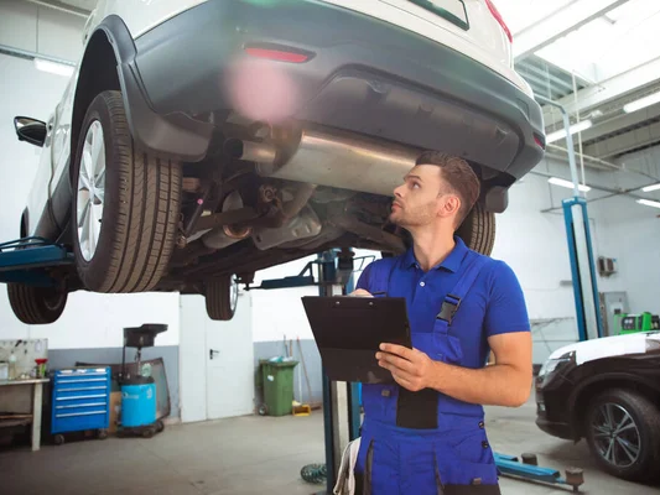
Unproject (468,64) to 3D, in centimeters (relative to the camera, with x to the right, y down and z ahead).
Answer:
(39, -52, 135)

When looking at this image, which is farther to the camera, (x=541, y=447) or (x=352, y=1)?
(x=541, y=447)

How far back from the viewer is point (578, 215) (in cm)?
497

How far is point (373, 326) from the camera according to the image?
1000mm

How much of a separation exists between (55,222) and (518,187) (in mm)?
10633

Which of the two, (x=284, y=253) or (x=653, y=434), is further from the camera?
(x=653, y=434)

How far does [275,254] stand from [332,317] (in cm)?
150

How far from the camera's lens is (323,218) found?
2196 mm

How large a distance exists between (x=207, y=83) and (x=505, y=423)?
5329mm

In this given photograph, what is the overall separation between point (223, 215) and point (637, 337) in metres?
3.02

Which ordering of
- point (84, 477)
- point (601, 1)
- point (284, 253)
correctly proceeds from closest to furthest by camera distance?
point (284, 253) < point (84, 477) < point (601, 1)

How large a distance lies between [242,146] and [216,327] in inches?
227

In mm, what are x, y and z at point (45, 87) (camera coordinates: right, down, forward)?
(-3635, -2047, 6186)

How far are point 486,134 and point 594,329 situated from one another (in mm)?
4105

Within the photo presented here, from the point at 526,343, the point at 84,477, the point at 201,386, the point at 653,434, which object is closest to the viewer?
the point at 526,343

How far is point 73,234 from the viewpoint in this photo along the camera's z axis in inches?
68.5

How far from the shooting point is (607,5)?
5.13 metres

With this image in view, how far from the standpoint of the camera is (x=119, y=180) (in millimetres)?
1348

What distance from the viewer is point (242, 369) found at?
6.89m

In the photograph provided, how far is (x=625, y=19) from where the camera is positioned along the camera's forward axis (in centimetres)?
737

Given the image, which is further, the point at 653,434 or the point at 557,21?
the point at 557,21

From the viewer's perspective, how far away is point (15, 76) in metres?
6.02

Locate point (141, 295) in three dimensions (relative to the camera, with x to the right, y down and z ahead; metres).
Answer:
(-2.52, 0.64, 6.47)
